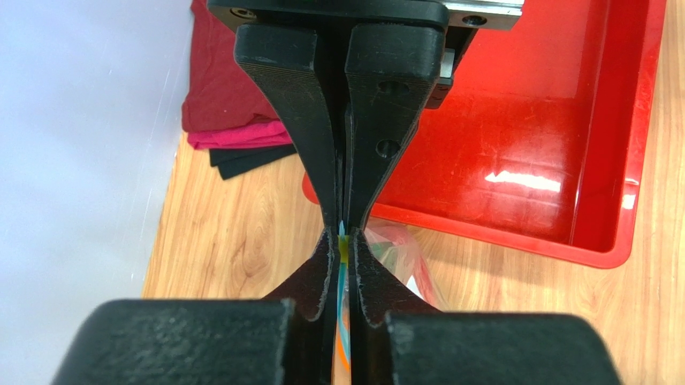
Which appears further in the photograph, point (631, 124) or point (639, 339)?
point (639, 339)

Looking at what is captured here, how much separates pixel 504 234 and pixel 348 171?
221mm

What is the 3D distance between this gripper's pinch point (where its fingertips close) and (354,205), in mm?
16

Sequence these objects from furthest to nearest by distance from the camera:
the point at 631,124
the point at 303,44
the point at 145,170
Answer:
the point at 145,170
the point at 631,124
the point at 303,44

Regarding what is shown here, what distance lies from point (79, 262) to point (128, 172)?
117mm

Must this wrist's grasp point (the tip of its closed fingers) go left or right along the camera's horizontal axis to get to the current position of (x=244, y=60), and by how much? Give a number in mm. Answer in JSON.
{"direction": "left", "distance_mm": 26}

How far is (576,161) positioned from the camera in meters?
0.37

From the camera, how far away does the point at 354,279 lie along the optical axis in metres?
0.09

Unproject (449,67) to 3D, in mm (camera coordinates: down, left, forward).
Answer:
(-48, -38, 129)

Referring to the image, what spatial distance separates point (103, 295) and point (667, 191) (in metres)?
0.64

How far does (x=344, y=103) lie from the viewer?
0.12 meters

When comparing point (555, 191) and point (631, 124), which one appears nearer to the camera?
point (631, 124)

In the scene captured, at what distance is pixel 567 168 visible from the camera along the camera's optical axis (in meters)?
0.37

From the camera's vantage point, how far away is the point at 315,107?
0.344 ft

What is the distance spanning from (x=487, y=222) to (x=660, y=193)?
170 mm

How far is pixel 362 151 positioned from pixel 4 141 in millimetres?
366

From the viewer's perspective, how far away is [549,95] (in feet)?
1.28

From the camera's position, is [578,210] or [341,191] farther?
[578,210]

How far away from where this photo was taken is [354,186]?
0.452 feet

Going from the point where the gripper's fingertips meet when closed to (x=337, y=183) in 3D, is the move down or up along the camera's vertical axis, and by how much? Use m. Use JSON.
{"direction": "up", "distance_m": 0.024}

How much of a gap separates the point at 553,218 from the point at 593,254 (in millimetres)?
86

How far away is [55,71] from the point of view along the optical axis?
0.34 m

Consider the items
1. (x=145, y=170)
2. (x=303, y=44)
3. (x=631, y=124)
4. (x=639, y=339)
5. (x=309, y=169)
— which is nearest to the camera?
(x=303, y=44)

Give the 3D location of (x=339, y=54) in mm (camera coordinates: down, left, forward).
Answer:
(-41, 2, 101)

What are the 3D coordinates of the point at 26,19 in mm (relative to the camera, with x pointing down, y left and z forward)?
(-160, 291, 313)

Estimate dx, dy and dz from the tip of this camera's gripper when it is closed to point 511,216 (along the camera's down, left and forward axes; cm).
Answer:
(0.3, -17.8, 22.5)

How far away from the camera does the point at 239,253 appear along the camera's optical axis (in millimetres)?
446
